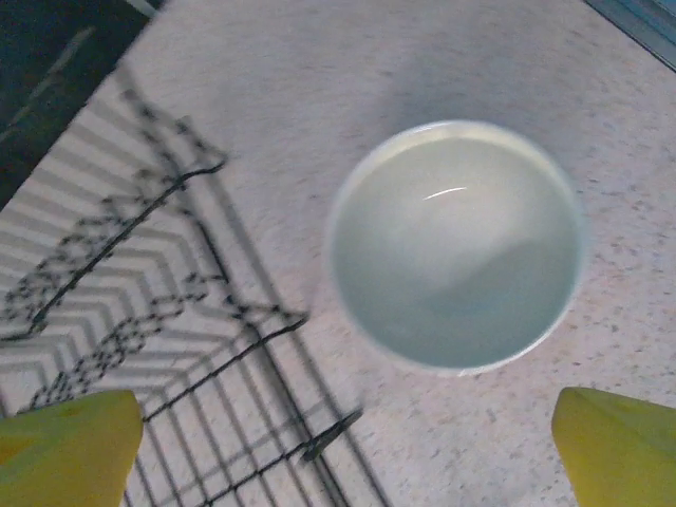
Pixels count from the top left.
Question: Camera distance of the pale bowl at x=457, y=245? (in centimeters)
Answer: 26.9 cm.

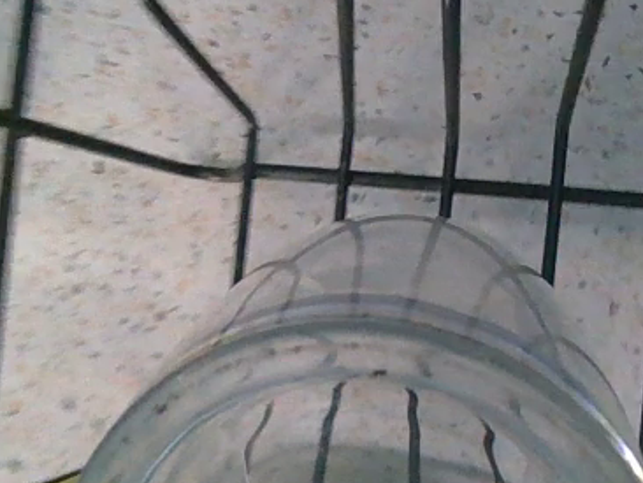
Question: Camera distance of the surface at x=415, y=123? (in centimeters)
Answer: 19.2 cm.

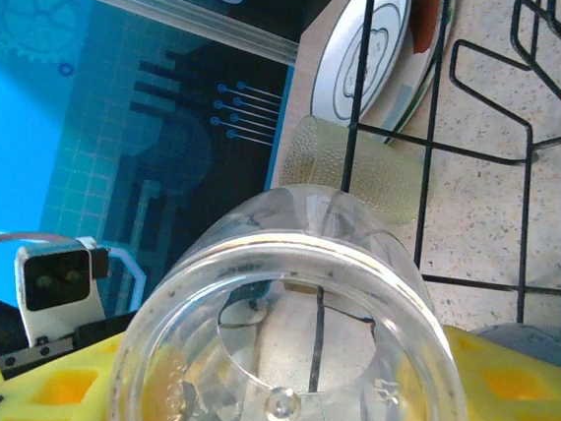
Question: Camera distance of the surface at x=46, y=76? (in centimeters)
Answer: 72.8 cm.

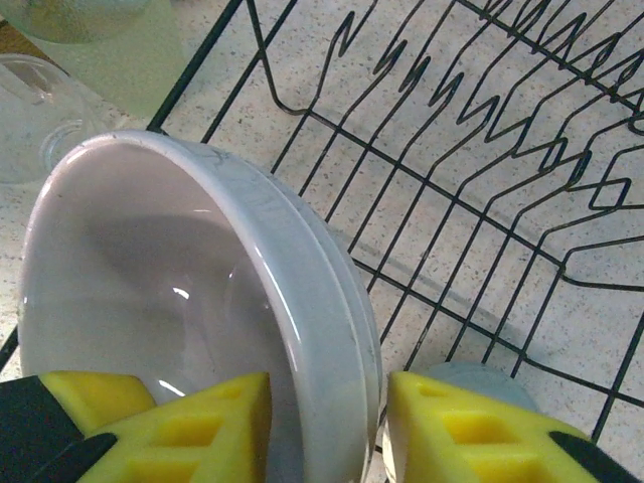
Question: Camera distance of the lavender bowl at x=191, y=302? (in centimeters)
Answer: 16.8 cm.

